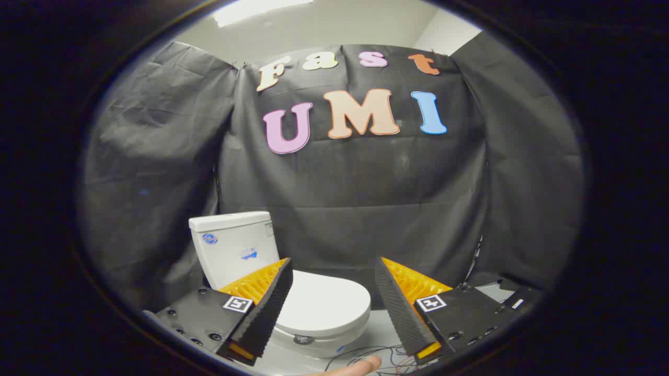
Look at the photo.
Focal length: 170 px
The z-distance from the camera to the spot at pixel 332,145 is 31.0 in.
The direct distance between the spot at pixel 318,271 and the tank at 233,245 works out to 19.2 in.
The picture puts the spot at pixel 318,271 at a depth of 32.0 in.
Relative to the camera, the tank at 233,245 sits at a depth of 19.4 in.
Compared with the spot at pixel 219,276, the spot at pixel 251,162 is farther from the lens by 18.3 in.
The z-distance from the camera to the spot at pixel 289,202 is 33.0 in.
